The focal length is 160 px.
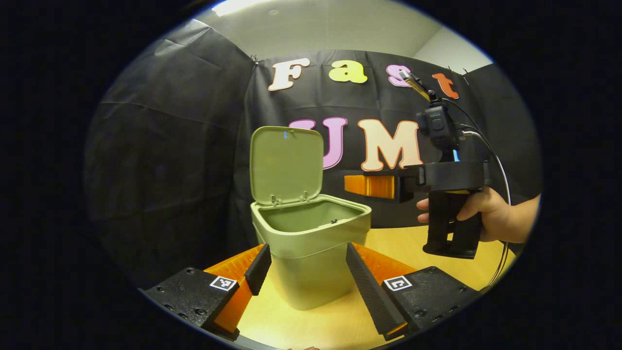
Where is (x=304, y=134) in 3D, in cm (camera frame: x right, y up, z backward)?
(-1.5, 11.6, -36.1)

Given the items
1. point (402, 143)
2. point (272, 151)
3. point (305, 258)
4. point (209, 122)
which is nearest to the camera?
point (305, 258)

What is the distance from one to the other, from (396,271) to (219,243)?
0.833 m

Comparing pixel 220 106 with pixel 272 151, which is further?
pixel 220 106

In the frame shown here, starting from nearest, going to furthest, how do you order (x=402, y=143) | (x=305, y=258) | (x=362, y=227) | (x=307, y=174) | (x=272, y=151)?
(x=305, y=258), (x=362, y=227), (x=272, y=151), (x=307, y=174), (x=402, y=143)

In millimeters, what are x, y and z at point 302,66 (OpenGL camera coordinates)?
(-59, 811, -756)

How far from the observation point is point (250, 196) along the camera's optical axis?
0.844m

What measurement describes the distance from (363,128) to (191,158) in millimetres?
800

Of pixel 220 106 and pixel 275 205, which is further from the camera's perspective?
pixel 220 106

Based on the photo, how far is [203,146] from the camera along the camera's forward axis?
1.781 ft

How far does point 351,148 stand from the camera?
0.725 meters

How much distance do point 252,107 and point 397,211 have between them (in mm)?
1077

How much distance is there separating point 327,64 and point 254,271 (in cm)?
110.5

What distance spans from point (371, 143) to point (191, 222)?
91.9cm

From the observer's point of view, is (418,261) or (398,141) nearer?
(418,261)

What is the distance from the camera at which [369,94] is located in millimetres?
687

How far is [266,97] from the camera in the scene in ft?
2.649

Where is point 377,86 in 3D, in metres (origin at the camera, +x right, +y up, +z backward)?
(0.379, 0.583, -0.670)

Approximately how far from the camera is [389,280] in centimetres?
6.0

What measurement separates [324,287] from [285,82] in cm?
108.6

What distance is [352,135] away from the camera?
2.354 ft

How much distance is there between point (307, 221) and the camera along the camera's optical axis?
415mm

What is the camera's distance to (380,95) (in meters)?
0.671
